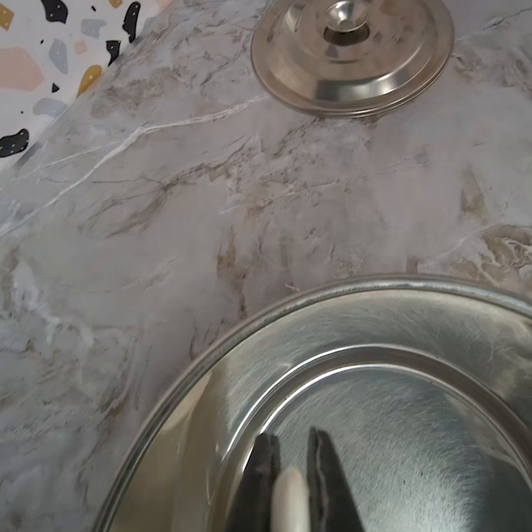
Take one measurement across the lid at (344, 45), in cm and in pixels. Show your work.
True size ≈ 25.9 cm
Opposite edges: (254, 66), (451, 21)
Apparent size = √((451 - 254)² + (66 - 21)²) = 202 px
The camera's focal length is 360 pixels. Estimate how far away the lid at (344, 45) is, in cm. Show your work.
Depth = focal length · true size / apparent size = 360 · 25.9 / 202 = 46.2 cm
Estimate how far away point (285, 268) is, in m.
0.356
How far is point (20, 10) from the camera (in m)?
0.431
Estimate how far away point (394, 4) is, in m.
0.476
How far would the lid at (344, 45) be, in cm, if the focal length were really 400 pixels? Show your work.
Depth = focal length · true size / apparent size = 400 · 25.9 / 202 = 51.3 cm
